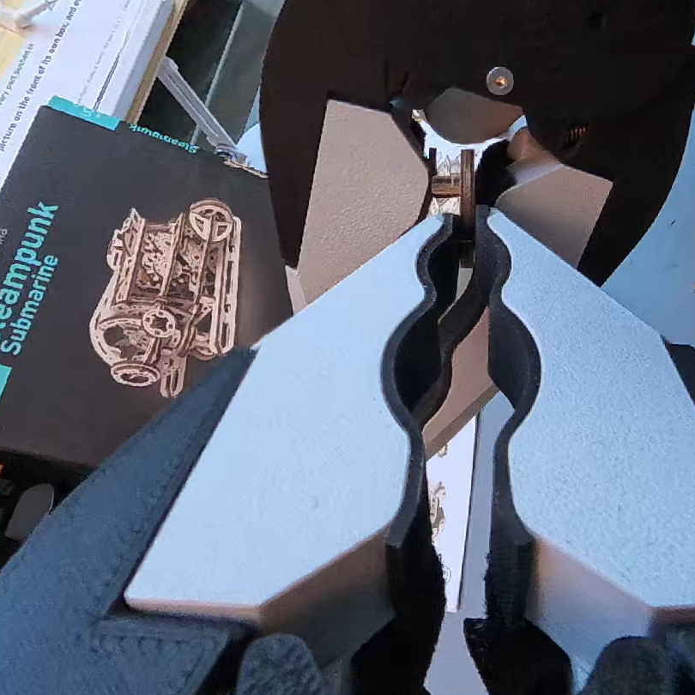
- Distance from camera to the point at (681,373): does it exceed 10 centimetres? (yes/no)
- No
